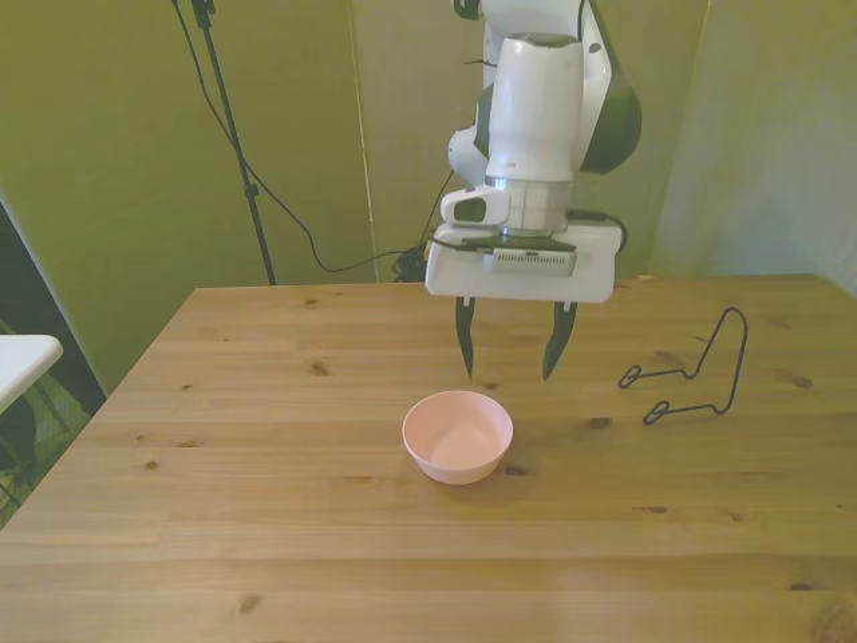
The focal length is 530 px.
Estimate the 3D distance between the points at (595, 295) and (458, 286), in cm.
14.4
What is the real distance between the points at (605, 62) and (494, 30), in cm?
17.7
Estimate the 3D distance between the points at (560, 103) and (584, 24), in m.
0.229
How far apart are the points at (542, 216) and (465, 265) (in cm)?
9.4
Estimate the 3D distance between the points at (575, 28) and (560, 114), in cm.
23.5
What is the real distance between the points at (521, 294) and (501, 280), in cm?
2.6
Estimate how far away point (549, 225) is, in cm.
51.4
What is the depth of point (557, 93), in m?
0.471
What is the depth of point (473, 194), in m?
0.528
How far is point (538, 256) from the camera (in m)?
0.548
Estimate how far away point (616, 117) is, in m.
0.549
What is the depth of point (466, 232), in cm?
52.9
